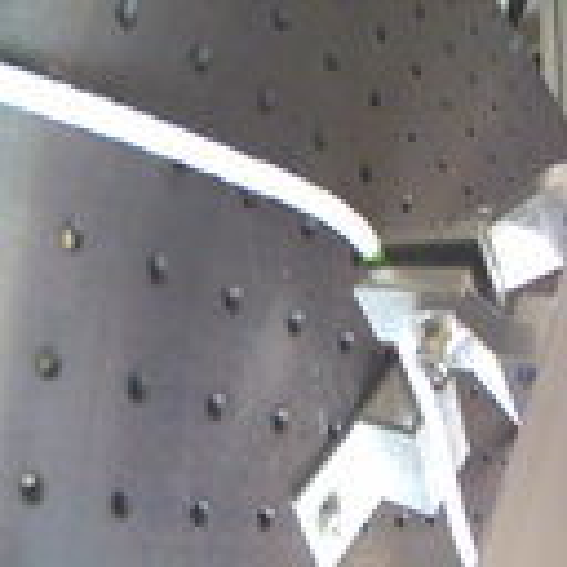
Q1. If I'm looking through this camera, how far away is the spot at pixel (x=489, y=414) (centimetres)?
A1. 23.2 cm

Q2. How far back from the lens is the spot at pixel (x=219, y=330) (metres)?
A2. 0.134 m

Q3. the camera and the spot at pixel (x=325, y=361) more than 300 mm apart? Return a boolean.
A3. False

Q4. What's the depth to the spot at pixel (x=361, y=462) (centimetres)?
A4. 16.5 cm

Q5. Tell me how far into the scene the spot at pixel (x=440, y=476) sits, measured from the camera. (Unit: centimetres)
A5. 15.5 cm

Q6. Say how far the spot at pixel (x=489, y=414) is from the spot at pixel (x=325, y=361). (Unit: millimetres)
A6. 127 mm

